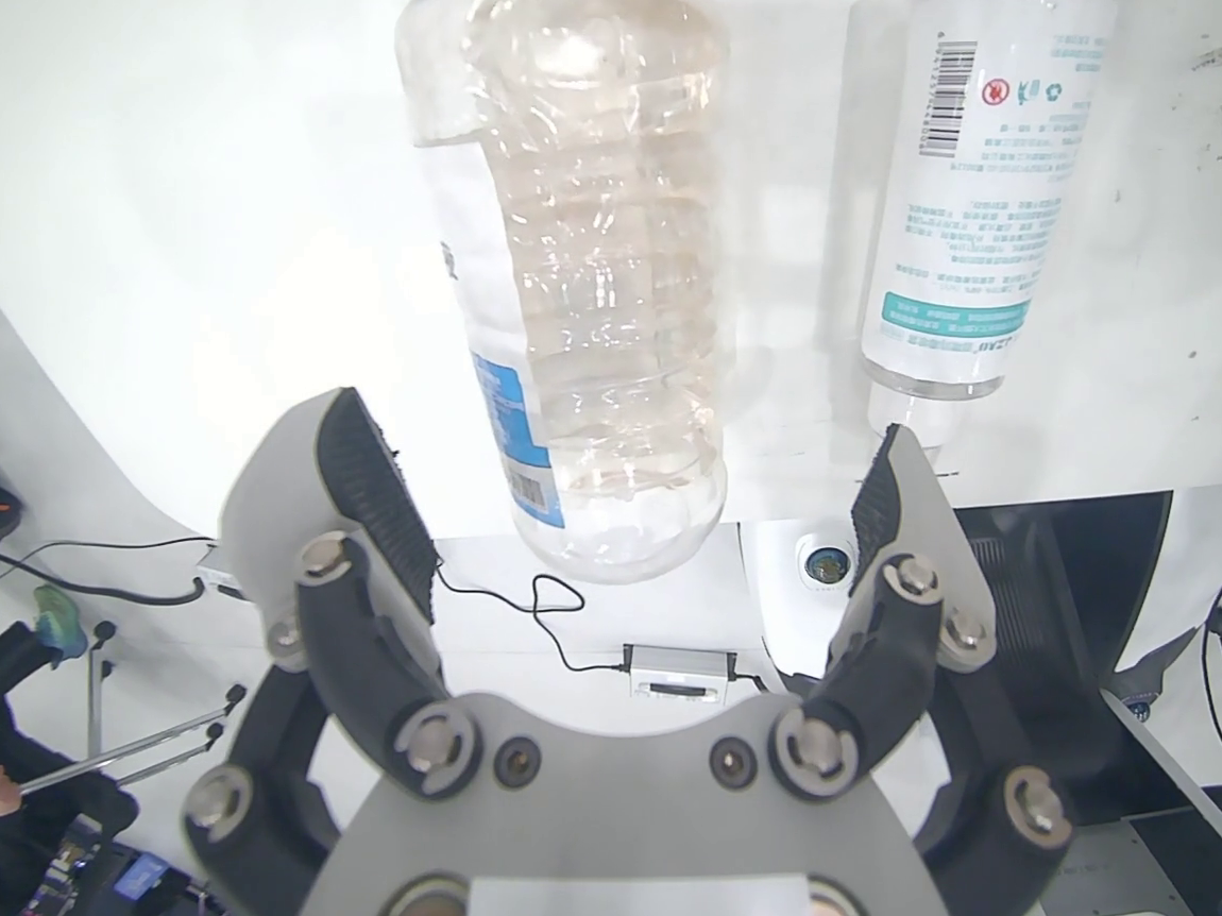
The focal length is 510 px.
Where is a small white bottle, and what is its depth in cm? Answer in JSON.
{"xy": [1006, 47], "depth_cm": 9.1}
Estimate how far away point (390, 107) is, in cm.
14.0
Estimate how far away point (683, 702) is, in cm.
134.5
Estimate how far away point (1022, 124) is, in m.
0.095
